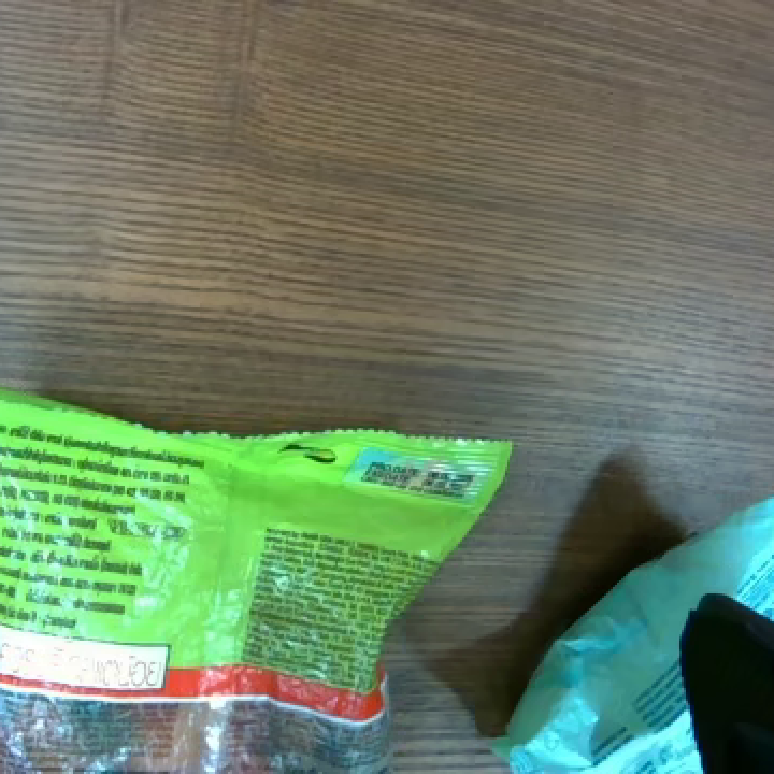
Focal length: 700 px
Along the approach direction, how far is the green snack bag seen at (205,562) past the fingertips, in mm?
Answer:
71 millimetres
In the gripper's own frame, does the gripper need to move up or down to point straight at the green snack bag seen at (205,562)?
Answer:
down
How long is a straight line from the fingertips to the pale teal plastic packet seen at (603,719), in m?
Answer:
0.159 metres
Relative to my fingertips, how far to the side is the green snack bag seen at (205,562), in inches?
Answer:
1.3 inches to the left
